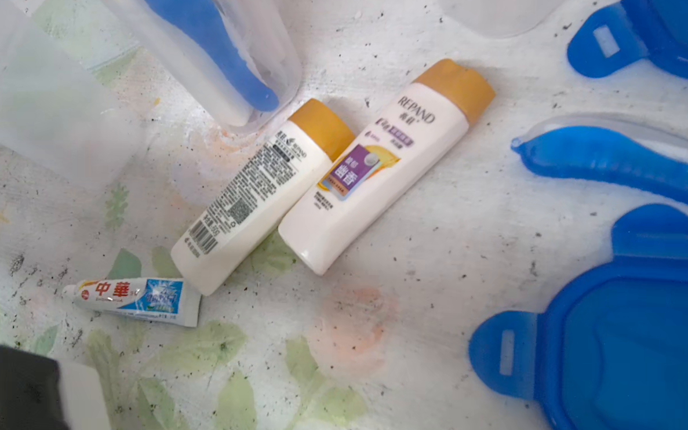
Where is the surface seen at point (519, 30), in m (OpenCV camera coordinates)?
(0.091, -0.089, 0.230)

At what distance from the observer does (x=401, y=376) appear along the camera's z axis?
0.598 ft

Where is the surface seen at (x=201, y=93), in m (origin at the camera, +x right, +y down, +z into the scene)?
(-0.087, -0.067, 0.235)

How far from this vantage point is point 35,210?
12.10 inches

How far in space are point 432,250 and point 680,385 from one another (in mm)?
102

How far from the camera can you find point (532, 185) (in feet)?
0.654

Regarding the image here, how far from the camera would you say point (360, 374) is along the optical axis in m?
0.188

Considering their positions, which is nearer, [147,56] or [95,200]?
[95,200]

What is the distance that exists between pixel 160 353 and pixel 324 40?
21.7 cm

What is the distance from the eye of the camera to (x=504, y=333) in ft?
0.570

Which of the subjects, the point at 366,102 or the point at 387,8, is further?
the point at 387,8

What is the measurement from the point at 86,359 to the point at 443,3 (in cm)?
31.0

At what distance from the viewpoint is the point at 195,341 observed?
0.722 ft

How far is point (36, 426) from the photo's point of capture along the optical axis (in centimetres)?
10.3

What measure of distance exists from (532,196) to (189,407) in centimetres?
20.9

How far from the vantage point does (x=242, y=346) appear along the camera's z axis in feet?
0.691

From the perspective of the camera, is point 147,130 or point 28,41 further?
point 147,130

